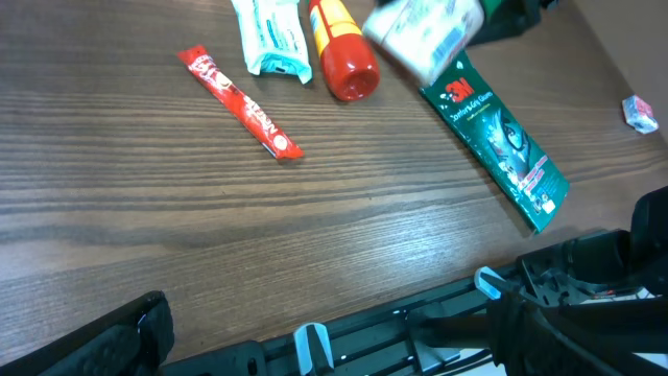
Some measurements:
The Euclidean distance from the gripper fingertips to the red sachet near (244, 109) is 27.4 cm.
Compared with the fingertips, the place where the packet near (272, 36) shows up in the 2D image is higher.
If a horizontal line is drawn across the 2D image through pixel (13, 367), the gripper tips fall above it.
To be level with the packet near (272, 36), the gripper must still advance 32.1 cm.
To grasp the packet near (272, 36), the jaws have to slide left.
